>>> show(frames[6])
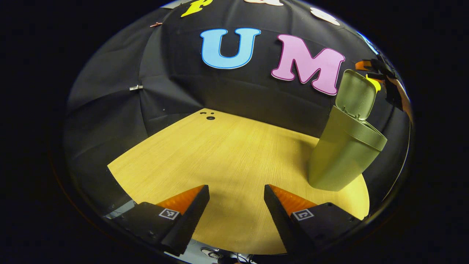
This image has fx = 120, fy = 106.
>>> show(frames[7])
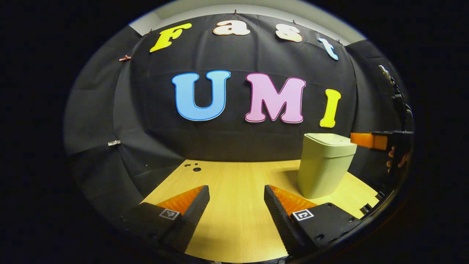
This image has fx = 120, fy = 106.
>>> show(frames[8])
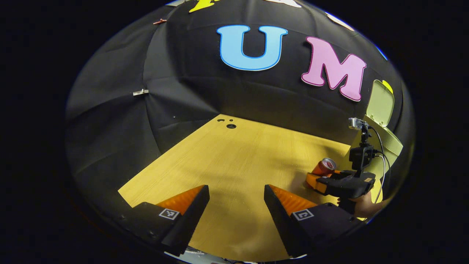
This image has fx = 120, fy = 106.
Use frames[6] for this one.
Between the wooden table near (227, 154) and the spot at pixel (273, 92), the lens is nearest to the wooden table near (227, 154).
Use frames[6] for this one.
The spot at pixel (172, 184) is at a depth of 28.5 cm.
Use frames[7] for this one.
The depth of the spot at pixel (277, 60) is 51.4 cm.
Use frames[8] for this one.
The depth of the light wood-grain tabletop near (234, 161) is 41.5 cm.
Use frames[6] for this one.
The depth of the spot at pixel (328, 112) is 47.7 cm.
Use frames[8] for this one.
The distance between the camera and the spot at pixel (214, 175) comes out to 35.0 cm.
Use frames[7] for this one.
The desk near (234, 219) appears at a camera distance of 31.0 cm.
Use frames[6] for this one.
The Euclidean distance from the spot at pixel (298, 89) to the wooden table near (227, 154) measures 49.2 cm.
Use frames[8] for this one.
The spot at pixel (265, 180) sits 34.3 cm from the camera.
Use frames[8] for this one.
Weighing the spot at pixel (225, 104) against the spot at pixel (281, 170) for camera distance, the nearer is the spot at pixel (281, 170).
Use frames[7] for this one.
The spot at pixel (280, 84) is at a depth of 56.4 cm.
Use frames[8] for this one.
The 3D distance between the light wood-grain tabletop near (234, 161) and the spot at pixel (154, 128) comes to 61.5 cm.
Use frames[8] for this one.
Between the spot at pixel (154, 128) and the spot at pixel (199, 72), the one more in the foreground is the spot at pixel (199, 72).
